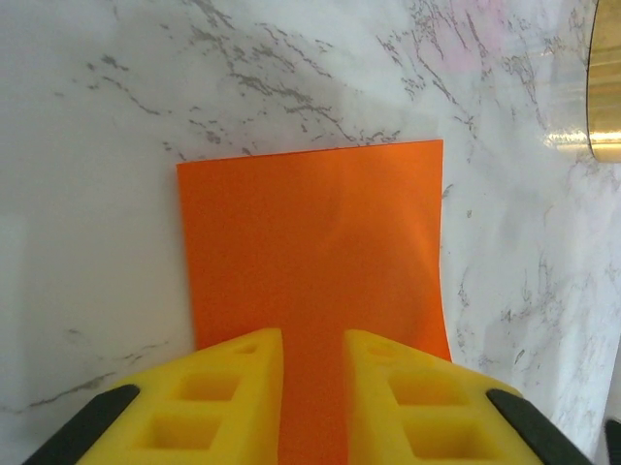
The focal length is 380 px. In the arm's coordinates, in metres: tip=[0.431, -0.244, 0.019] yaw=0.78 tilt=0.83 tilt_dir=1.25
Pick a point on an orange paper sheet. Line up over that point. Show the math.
Orange paper sheet: at (311, 244)
Spot straight below the gripper: (299, 342)
Gap right in the image ~ 0.003 m
Gap up in the image ~ 0.025 m
Image right, in the arm's axes = (cos(yaw), sin(yaw)) = (cos(0.78), sin(0.78)) = (0.711, 0.703)
Image up, in the arm's axes = (-sin(yaw), cos(yaw)) = (-0.703, 0.711)
Move = gap right * image right + gap up * image up = 0.003 * (0.711, 0.703) + 0.025 * (-0.703, 0.711) = (-0.015, 0.020) m
Target = tip + move = (0.431, -0.244) + (-0.015, 0.020) = (0.416, -0.224) m
Distance to move = sqrt((-0.015)**2 + 0.020**2) = 0.025 m
Lined up before the move (within 0.02 m)? 0.025 >= 0.02, so no
